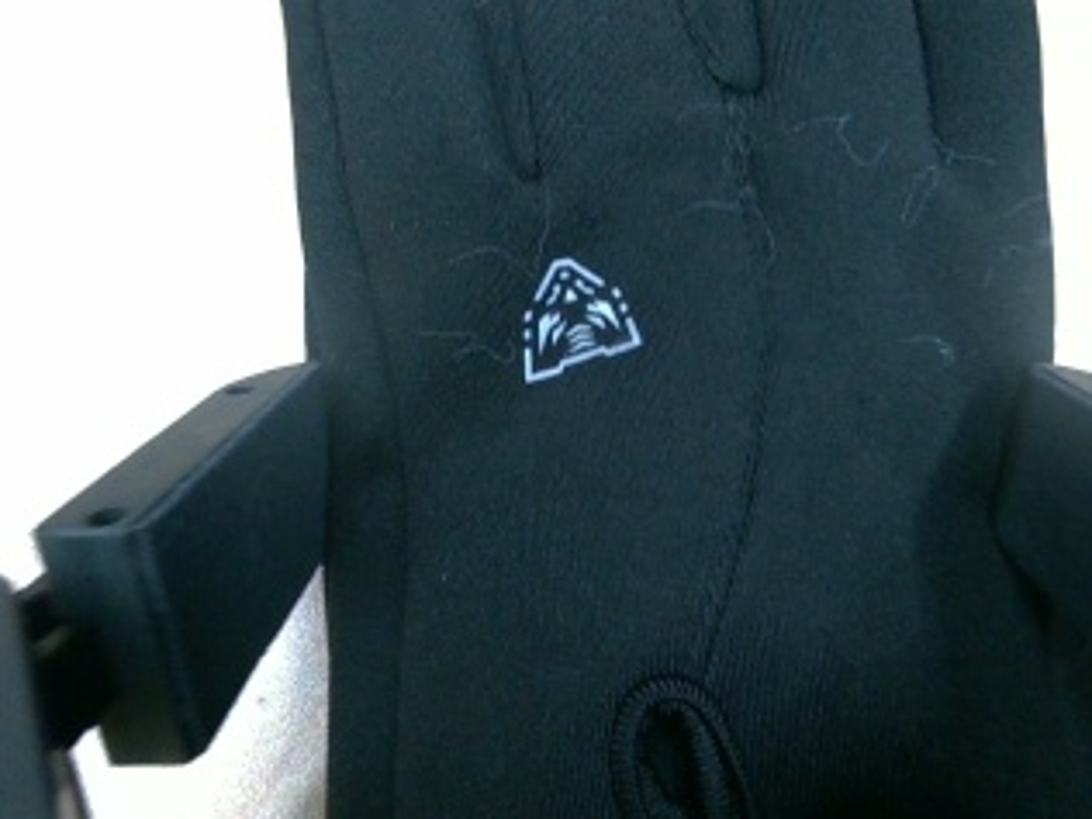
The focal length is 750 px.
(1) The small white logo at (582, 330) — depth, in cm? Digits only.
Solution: 9.9
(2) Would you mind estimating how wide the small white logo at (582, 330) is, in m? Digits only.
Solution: 0.014
